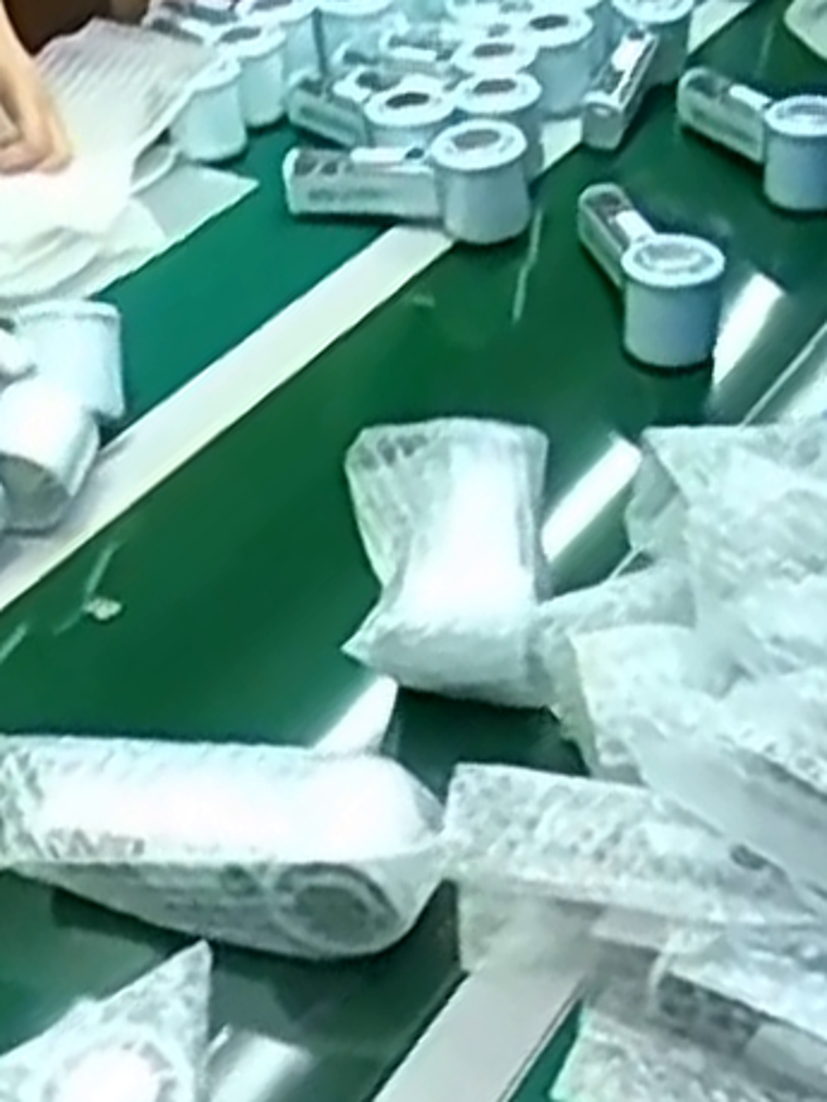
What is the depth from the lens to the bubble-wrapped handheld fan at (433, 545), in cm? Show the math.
Edge pixels: (448, 417), (448, 696)
Physical span across the line of sight ≈ 13.4 cm
Apparent span = 696 - 417 = 279 px
Focal length ≈ 1770 px
Depth = focal length × physical span / apparent span = 1770 × 13.4 / 279 = 85.0 cm
